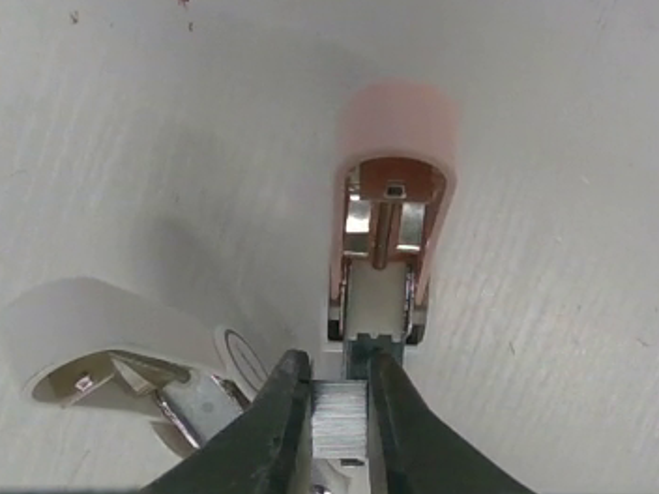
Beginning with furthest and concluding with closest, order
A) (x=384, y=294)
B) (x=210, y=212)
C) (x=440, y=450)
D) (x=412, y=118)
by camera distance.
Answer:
(x=210, y=212) → (x=384, y=294) → (x=412, y=118) → (x=440, y=450)

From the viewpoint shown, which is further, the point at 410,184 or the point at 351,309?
the point at 351,309

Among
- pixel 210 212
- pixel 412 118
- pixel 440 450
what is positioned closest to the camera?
pixel 440 450

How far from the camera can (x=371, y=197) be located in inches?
5.12

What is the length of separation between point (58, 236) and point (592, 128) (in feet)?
0.468

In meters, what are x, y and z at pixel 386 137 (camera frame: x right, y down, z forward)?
(0.010, -0.018, 0.122)

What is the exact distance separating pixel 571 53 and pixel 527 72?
0.040ft

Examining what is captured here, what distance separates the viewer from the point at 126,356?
0.475 ft

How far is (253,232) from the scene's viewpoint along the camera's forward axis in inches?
7.61

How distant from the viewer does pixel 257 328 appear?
19.6 cm

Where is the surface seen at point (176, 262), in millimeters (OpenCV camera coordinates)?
(-40, 4, 195)

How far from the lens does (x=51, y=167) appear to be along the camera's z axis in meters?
0.193

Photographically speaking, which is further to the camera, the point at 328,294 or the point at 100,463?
the point at 100,463

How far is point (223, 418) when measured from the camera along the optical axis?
0.178 m

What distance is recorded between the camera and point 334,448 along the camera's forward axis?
15.5 centimetres

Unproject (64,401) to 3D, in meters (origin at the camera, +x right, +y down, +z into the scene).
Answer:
(-0.048, 0.028, 0.133)

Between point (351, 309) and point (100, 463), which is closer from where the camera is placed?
point (351, 309)

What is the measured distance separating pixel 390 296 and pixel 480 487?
9.5 centimetres

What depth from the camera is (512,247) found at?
192mm

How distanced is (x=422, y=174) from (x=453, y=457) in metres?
0.054

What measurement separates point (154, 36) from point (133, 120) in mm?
22

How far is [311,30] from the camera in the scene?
187mm

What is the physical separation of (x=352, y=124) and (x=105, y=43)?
0.092 meters
